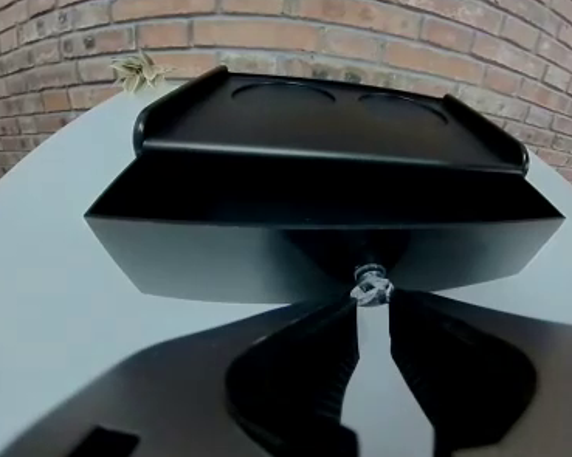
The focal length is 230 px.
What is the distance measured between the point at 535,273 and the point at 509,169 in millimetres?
95

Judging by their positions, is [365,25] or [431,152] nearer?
[431,152]

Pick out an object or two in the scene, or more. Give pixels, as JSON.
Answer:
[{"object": "small metal knob", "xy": [369, 279]}]

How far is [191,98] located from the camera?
0.560ft

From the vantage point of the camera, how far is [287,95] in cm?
18.5

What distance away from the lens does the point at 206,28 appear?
0.330 metres

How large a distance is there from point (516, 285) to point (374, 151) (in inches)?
5.83

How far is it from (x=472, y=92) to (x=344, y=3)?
0.325m

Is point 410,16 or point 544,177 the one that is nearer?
point 544,177

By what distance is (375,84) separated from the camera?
0.359 metres

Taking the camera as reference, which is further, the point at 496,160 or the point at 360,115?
the point at 360,115

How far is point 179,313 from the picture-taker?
0.151m

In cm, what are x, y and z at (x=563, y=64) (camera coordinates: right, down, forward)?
(63.0, -36.4, 19.4)

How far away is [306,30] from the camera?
12.19 inches

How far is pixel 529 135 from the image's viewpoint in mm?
357

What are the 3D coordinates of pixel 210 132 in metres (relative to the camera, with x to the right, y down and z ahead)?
(-0.050, -0.057, 0.143)

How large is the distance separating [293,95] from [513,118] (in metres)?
0.572

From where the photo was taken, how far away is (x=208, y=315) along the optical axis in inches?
6.23
